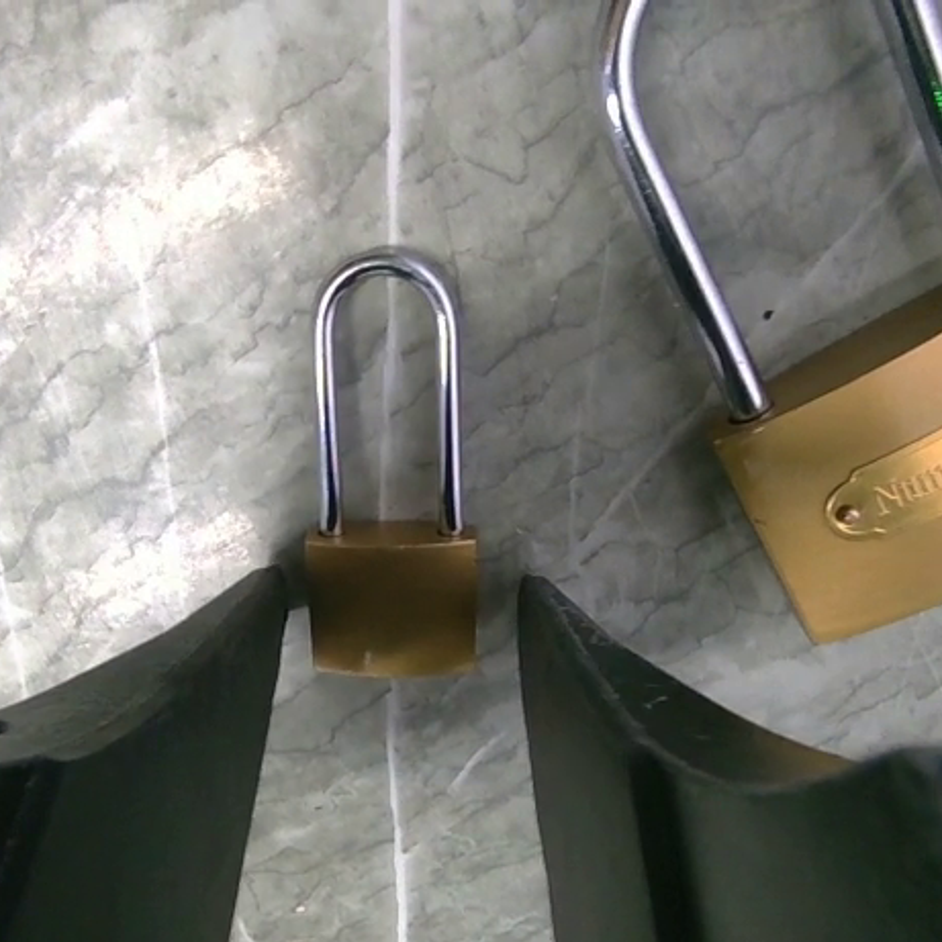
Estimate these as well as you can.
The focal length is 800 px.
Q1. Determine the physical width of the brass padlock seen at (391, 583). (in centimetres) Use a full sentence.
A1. A gripper closing on the brass padlock seen at (391, 583) needs an opening of about 2.5 centimetres.

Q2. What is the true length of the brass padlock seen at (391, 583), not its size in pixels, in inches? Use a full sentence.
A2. The real-world length of the brass padlock seen at (391, 583) comes to approximately 2.9 inches.

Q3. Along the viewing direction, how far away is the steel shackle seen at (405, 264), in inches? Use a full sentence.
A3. The steel shackle seen at (405, 264) is at a depth of 5.1 inches.

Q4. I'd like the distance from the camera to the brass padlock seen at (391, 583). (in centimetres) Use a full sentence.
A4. From the viewpoint of this photo, the brass padlock seen at (391, 583) is 14.0 centimetres away.

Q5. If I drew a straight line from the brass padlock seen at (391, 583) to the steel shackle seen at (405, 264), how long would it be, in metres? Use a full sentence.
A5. The real-world distance between the brass padlock seen at (391, 583) and the steel shackle seen at (405, 264) is approximately 0.054 metres.

